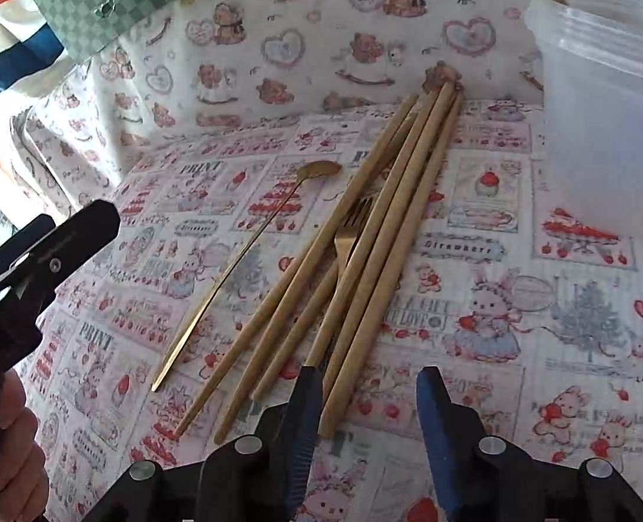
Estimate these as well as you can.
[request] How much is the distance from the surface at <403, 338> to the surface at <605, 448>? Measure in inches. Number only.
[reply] 3.7
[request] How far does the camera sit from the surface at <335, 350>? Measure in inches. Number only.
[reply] 5.7
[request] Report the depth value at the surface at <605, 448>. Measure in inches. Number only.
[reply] 3.3
